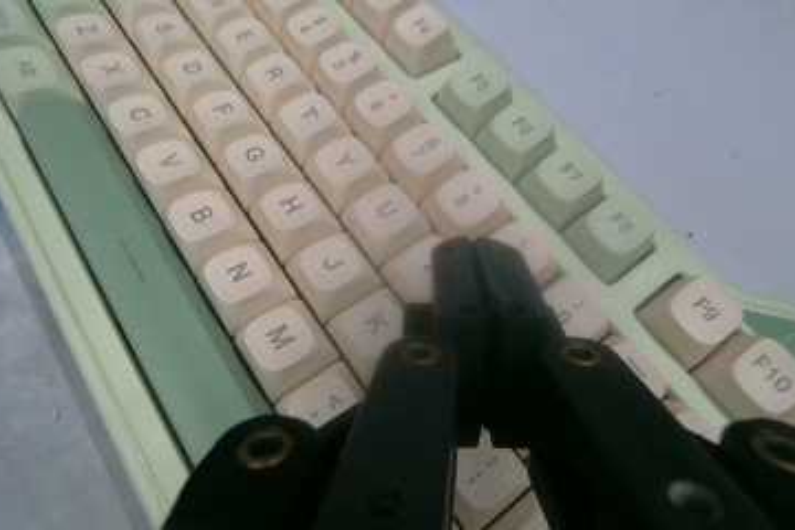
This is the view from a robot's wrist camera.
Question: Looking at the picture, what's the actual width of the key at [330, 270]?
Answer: Close to 0.6 in.

